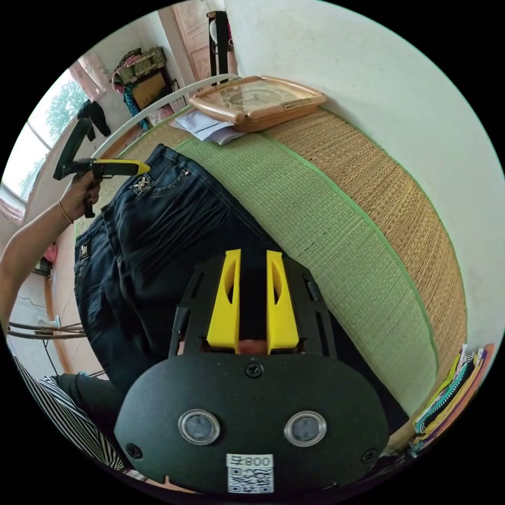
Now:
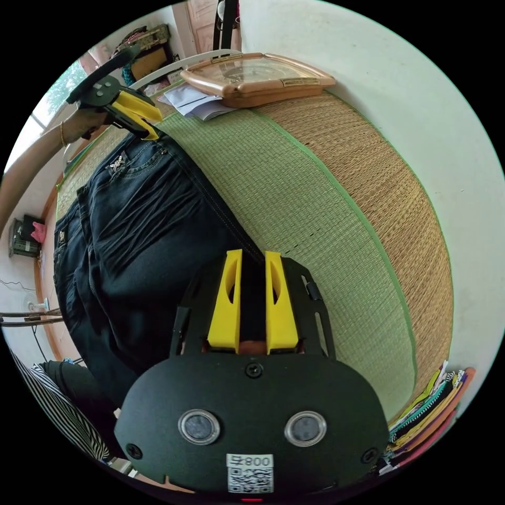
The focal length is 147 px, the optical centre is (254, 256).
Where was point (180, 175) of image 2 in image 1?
[207, 193]
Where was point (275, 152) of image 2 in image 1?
[286, 169]
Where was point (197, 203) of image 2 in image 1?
[226, 215]
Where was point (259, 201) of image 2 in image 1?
[278, 210]
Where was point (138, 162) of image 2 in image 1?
[163, 183]
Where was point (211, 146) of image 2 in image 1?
[231, 167]
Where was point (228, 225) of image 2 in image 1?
[255, 231]
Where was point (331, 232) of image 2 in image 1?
[339, 230]
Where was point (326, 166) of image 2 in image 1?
[329, 176]
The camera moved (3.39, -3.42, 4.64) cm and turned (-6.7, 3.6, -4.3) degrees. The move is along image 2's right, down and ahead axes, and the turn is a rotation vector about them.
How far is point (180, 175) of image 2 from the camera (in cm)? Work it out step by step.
In image 1: (207, 193)
Lens distortion: too large to triangulate
Estimated depth ~ 25.9 cm
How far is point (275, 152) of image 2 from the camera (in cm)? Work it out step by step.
In image 1: (286, 169)
Lens distortion: too large to triangulate
Estimated depth ~ 27.2 cm
